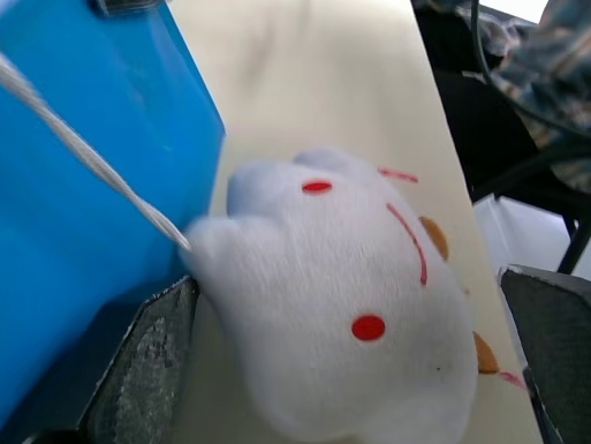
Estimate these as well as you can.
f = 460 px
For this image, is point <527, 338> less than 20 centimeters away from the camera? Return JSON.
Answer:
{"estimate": true}
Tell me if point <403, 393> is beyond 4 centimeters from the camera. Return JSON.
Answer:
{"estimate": true}
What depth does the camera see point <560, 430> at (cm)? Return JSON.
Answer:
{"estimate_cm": 7.9}
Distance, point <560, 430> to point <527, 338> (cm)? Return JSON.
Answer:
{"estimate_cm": 1.8}
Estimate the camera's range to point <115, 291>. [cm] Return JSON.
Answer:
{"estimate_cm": 9.0}
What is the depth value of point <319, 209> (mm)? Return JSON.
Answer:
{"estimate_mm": 94}
